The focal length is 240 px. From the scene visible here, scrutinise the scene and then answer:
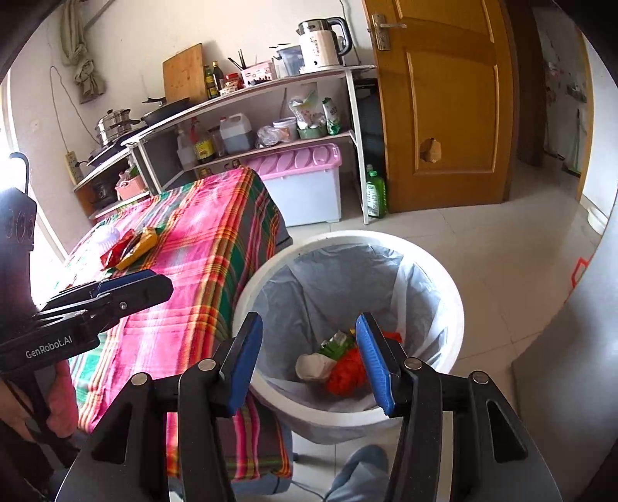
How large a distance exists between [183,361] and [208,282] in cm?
9.4

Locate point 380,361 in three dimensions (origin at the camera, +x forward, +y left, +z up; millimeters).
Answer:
(80, -27, -38)

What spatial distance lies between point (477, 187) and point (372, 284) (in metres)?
1.15

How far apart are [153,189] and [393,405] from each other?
4.326 feet

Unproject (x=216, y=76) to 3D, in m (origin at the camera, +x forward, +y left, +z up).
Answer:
(0.955, 0.503, 1.021)

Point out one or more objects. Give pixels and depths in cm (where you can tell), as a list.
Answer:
- green wrapper (334, 346): 36.7 cm
- back stand shelves (270, 89): 80.4 cm
- kettle (323, 41)
- brown door (444, 104): 75.6 cm
- red plastic bag (348, 371): 27.9 cm

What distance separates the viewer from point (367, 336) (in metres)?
0.10

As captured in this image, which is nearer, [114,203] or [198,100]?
[198,100]

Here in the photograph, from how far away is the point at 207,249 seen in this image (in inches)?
11.13

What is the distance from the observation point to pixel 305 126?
1061mm

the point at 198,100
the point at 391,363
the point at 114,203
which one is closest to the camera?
the point at 391,363

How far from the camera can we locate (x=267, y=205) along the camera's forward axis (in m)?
0.54

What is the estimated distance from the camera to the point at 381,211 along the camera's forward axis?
1107mm

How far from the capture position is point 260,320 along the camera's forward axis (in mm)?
114

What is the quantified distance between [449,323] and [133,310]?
26.5cm

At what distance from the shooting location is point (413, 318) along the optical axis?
0.30m

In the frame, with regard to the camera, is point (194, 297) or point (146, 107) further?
point (146, 107)

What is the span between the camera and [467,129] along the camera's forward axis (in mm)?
813
